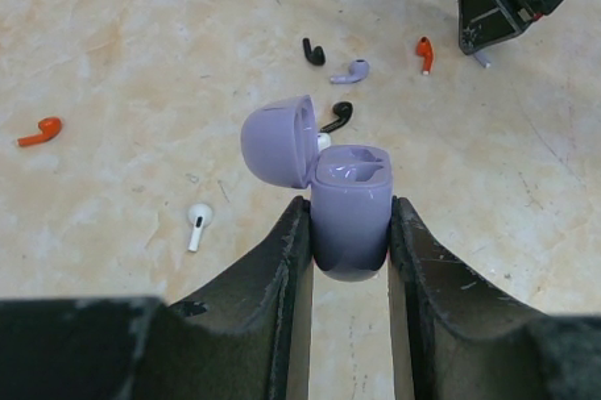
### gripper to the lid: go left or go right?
Left

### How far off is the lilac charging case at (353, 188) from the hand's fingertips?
3.2 cm

